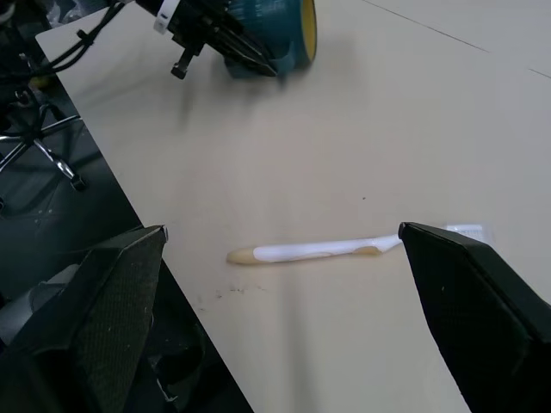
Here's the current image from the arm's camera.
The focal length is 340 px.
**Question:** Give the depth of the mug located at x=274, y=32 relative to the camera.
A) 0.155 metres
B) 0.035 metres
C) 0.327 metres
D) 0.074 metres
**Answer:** C)

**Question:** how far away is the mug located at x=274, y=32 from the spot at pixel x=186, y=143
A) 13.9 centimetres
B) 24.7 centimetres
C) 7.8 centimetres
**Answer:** A)

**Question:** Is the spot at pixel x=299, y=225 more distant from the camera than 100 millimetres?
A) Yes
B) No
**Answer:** A)

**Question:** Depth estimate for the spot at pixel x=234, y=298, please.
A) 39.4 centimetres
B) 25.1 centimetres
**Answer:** B)

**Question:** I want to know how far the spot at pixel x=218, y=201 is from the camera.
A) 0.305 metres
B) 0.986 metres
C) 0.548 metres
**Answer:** A)

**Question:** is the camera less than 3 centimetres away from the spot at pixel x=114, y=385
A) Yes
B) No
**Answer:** B)

